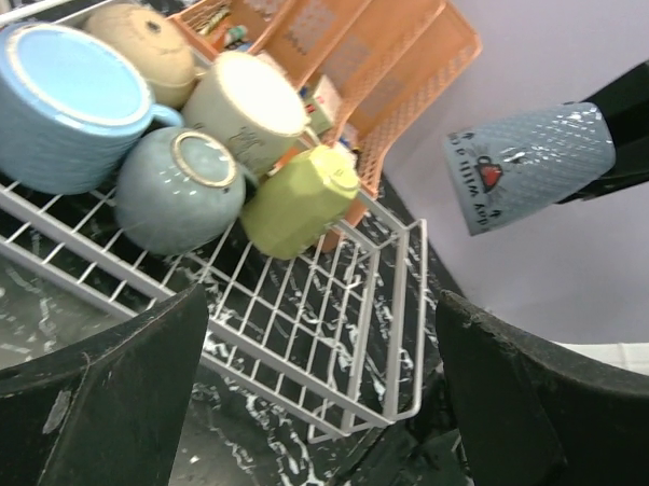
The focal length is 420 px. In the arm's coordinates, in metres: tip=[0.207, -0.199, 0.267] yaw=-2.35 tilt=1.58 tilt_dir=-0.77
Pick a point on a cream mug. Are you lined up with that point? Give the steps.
Cream mug: at (242, 103)
Going straight down, the gripper lands at: (88, 446)
Offset right in the picture ≈ -0.010 m (measured parallel to the ground, though from here the point appears right of the landing spot)
Offset up in the picture ≈ 0.238 m
Picture right, in the arm's axes = (cos(yaw), sin(yaw)) = (cos(-2.35), sin(-2.35)) = (-0.703, -0.711)
Picture up, in the arm's axes = (-sin(yaw), cos(yaw)) = (0.711, -0.703)
Move = offset right × picture right + offset up × picture up = -0.010 × (-0.703, -0.711) + 0.238 × (0.711, -0.703) = (0.176, -0.160) m
Target = tip + move = (0.207, -0.199) + (0.176, -0.160) = (0.383, -0.359) m
Distance to move = √(0.176² + (-0.160)²) = 0.238 m
Lined up (within 0.02 m)? 0.238 ≥ 0.02, so no
